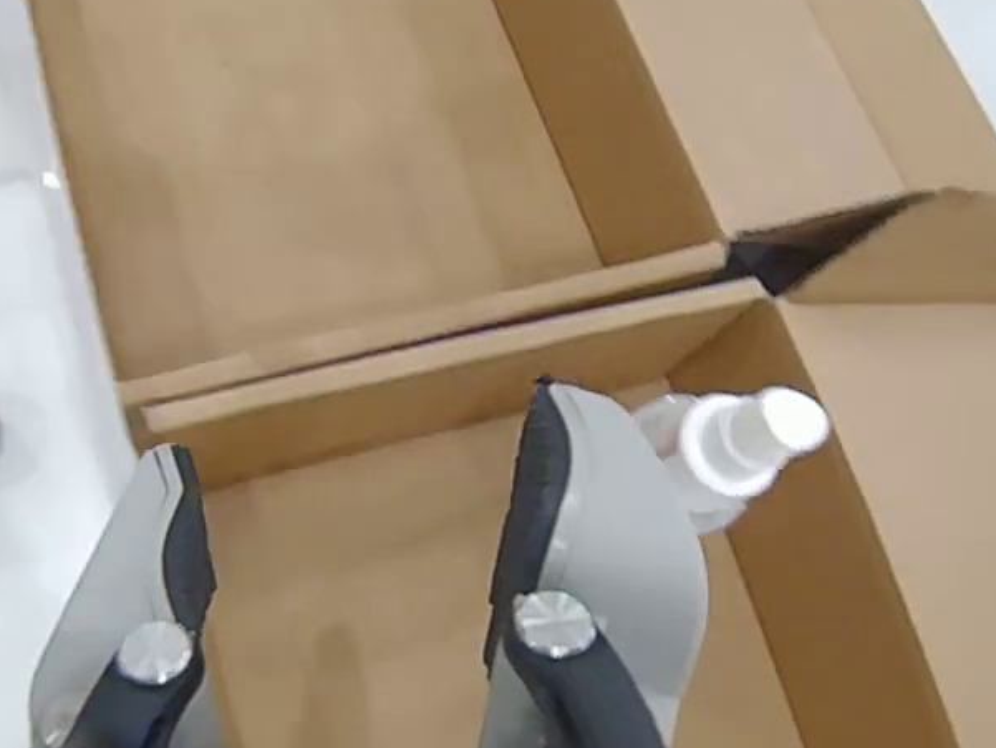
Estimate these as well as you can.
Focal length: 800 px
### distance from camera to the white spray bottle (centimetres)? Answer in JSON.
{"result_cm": 18.7}

